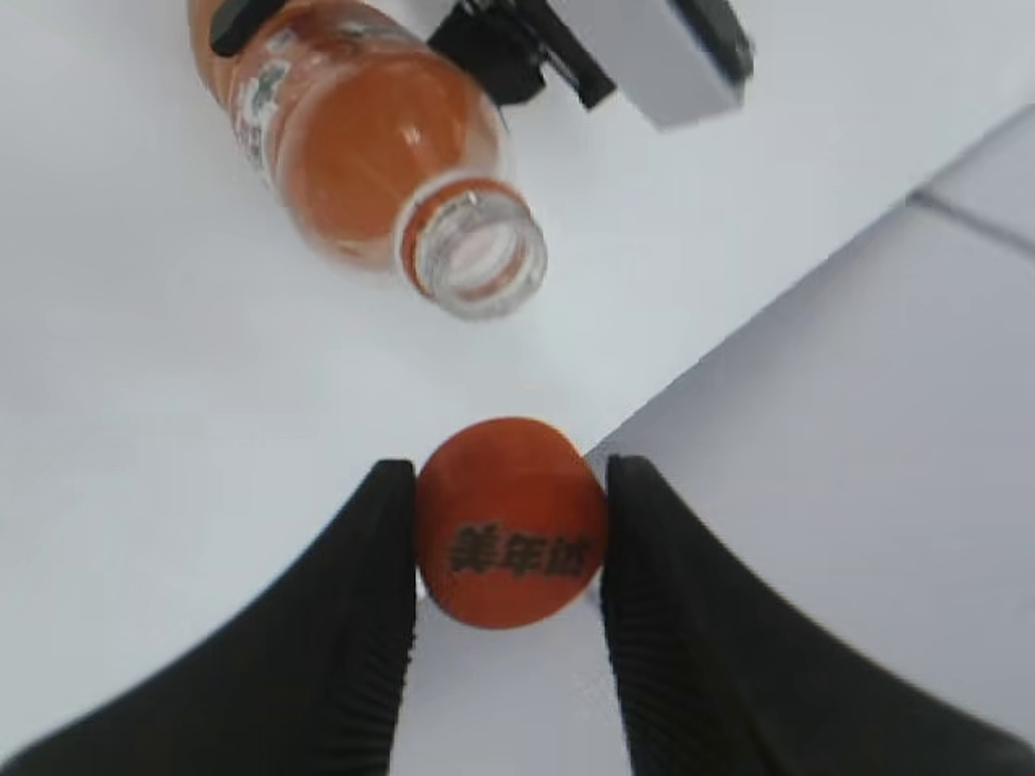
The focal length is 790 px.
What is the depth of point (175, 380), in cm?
39.6
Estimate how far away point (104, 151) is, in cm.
33.1
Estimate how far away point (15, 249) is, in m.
0.335
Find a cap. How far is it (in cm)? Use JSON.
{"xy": [511, 522], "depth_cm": 11.0}
